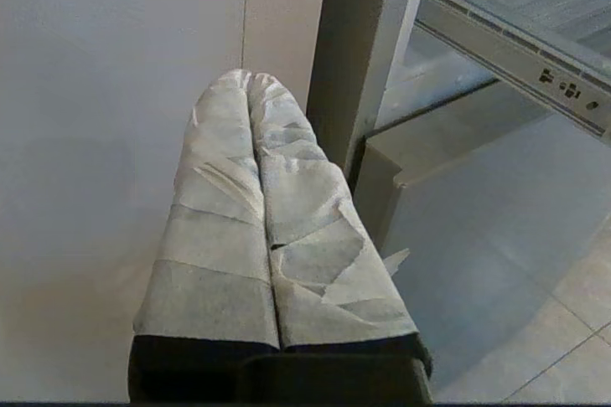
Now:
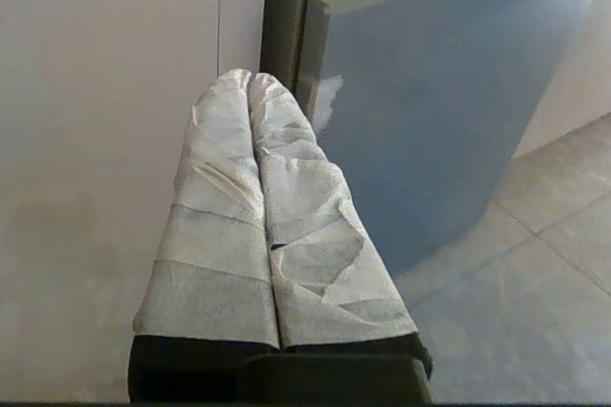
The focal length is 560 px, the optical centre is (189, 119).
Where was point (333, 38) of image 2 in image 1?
[405, 205]
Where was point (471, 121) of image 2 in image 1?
[546, 239]
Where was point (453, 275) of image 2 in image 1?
[504, 389]
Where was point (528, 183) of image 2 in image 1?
[579, 263]
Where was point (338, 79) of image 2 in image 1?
[404, 247]
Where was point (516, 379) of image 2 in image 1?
out of view
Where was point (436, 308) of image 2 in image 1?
out of view
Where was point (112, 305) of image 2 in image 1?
out of view
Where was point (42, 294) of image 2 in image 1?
out of view
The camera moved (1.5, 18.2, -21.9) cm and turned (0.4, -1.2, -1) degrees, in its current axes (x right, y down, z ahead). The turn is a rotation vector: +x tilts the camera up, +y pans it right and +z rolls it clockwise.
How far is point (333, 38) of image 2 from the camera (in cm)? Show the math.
Match in image 1: (405, 205)
Lens distortion: small
Corrected for the turn = (405, 205) rotated by (-0.4, 1.2, 1) degrees = (417, 214)
Parallax in y = 214 - 38 = 176 px
Pixels from centre = 214 - 119 = 95 px
Depth = (focal length * move down - pixels from centre * move ahead) / parallax = (560 * 18.2 - 95 * (-21.9)) / 176 = (10192 - (-2080.5)) / 176 = 12272.5 / 176 = 69.7 cm
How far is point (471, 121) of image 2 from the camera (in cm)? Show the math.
Match in image 1: (546, 239)
Lens distortion: too large to triangulate
Depth ≈ 98.4 cm
